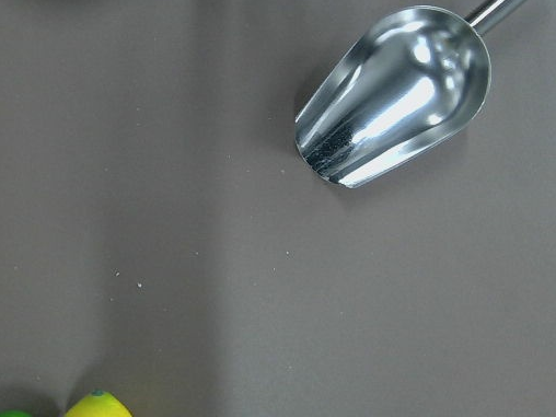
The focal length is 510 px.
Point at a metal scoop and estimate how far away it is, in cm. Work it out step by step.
Position in the image: (410, 83)
Endpoints: (419, 6), (478, 110)
Size in the image = √((478 - 419)² + (110 - 6)²) = 120 px
Physical size ≈ 8.6 cm
Depth = focal length × physical size / size in the image = 510 × 8.6 / 120 = 36.5 cm
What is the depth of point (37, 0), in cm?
41.8
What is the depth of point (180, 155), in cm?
40.5
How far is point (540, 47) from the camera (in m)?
0.400
